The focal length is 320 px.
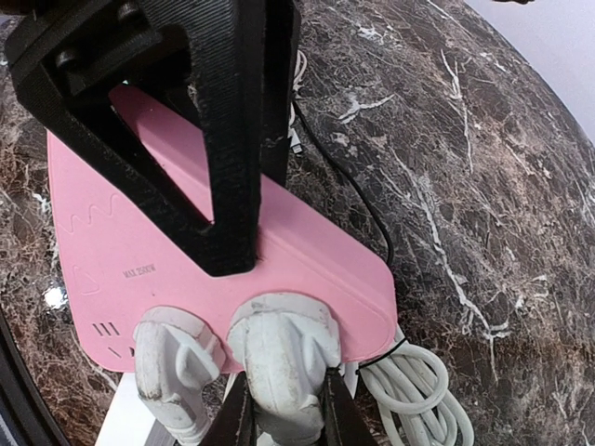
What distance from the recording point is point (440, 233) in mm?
246

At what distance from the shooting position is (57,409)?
173 millimetres

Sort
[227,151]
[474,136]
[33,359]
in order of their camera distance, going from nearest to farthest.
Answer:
[227,151], [33,359], [474,136]

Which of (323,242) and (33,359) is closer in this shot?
(323,242)

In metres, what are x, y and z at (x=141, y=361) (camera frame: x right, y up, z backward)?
(-0.047, -0.044, -0.088)

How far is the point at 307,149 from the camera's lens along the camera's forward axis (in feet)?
0.841

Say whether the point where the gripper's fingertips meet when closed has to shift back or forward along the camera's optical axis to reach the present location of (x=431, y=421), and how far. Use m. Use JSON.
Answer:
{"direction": "forward", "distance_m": 0.056}

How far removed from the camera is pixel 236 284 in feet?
0.301

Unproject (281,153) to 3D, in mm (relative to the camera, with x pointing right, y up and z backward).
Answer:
(-3, 23, -105)

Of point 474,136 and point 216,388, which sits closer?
point 216,388

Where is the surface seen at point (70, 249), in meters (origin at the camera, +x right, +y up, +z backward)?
(-0.082, -0.010, -0.100)

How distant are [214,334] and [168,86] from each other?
88 mm

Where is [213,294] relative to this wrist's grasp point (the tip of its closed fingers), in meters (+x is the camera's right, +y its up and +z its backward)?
(-0.024, 0.030, -0.001)

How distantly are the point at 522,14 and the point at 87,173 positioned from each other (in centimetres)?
57.7

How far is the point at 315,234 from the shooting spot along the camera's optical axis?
92mm

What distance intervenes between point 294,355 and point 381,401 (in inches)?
4.91

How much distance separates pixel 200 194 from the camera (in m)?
0.081

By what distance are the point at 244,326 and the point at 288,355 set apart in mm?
14

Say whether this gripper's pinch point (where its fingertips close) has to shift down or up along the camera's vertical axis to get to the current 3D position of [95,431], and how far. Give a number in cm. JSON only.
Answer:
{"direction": "down", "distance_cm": 10.4}

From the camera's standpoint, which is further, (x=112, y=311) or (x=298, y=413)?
(x=112, y=311)

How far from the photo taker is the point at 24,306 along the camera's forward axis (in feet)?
0.633

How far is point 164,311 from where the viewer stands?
0.098 meters

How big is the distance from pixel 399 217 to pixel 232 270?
0.194 m

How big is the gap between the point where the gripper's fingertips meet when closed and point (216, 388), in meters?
0.130

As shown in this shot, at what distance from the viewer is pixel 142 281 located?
99 millimetres

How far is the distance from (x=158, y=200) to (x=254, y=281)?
0.115ft

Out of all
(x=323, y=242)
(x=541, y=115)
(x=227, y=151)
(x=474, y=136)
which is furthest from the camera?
(x=541, y=115)
